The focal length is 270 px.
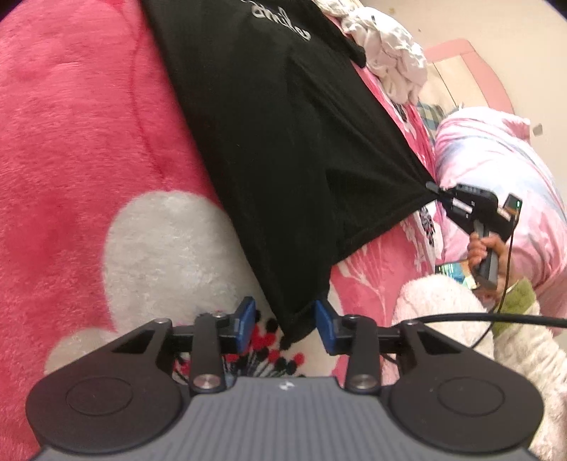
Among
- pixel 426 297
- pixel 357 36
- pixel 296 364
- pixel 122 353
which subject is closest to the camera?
pixel 122 353

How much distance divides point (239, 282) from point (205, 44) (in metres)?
0.194

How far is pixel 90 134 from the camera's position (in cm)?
11.4

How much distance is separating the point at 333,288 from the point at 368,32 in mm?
793

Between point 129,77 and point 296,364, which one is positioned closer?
point 129,77

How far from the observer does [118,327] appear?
0.372ft

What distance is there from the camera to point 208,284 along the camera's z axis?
0.158m

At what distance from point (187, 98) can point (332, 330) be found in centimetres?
17.3

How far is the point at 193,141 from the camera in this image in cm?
16.8

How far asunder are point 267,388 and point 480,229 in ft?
1.526

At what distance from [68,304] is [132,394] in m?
0.082

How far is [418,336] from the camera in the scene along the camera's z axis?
0.084 metres

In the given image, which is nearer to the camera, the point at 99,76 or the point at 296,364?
the point at 99,76

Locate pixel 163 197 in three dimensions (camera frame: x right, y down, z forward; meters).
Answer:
(-0.074, -0.028, 0.146)

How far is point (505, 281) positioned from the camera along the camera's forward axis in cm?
32.5

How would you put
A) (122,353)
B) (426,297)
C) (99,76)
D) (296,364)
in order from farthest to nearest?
(426,297) → (296,364) → (99,76) → (122,353)

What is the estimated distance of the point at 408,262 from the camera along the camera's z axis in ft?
1.359

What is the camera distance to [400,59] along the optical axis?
0.641 metres

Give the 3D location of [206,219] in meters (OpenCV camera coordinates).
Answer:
(-0.051, -0.015, 0.166)

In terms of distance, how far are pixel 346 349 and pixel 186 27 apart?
10.21 inches

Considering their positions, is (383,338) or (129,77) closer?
(383,338)

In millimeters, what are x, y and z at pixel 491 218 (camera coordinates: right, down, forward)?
(349, -42, 351)

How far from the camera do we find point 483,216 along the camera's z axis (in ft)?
1.201
